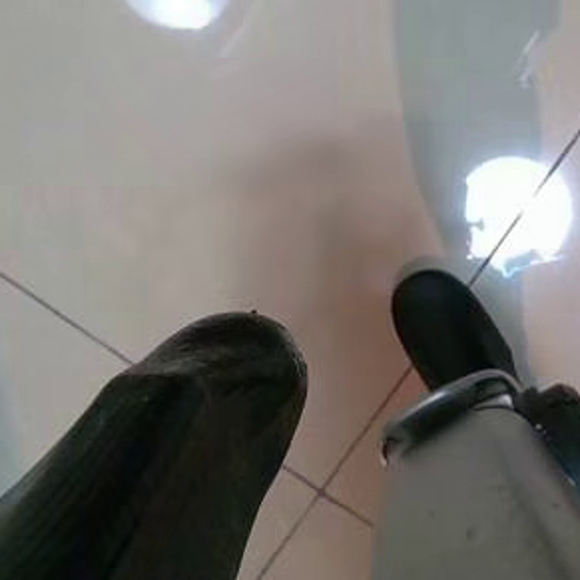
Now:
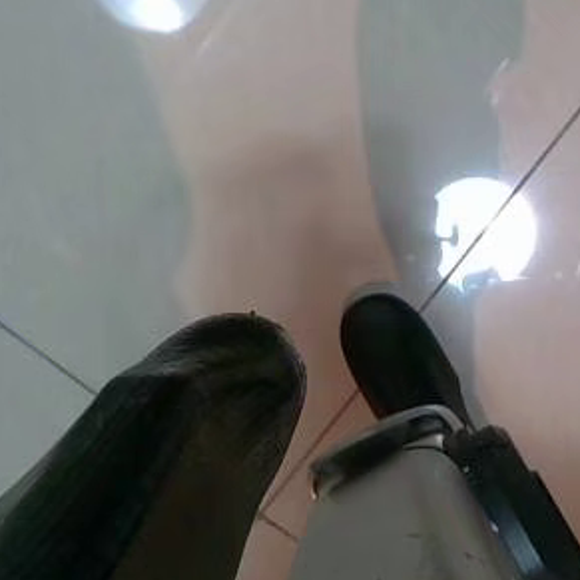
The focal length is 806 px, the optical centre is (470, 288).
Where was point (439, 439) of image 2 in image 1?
[507, 399]
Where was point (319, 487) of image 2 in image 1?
[389, 452]
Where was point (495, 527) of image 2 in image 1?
[571, 480]
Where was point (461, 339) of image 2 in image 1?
[511, 311]
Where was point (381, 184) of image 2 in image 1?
[425, 160]
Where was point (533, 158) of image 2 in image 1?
[573, 129]
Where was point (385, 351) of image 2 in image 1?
[437, 326]
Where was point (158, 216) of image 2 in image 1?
[207, 202]
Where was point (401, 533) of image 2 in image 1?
[489, 482]
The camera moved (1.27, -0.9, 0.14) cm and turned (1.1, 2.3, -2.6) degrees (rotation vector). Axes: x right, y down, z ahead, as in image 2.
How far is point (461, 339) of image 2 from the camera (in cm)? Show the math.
Same point in image 1: (511, 311)
Lens distortion: small
Without the rotation = (511, 311) rotated by (-1.1, -2.3, 2.6) degrees = (477, 328)
Disparity in x = 477 - 461 = 16 px
Pixels from centre = 477 - 470 = 7 px
Depth = (focal length * move right - pixels from centre * move ahead) / disparity = (806 * 1.27 - 7 * 0.14) / 16 = (1023.62 - 0.98) / 16 = 1022.64 / 16 = 63.9 cm
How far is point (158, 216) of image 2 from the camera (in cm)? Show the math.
Same point in image 1: (207, 202)
Lens distortion: small
Without the rotation = (207, 202) rotated by (-1.1, -2.3, 2.6) degrees = (175, 204)
Disparity in x = 175 - 158 = 17 px
Pixels from centre = 175 - 470 = -295 px
Depth = (focal length * move right - pixels from centre * move ahead) / disparity = (806 * 1.27 - (-295) * 0.14) / 17 = (1023.62 - (-41.3)) / 17 = 1064.92 / 17 = 62.6 cm
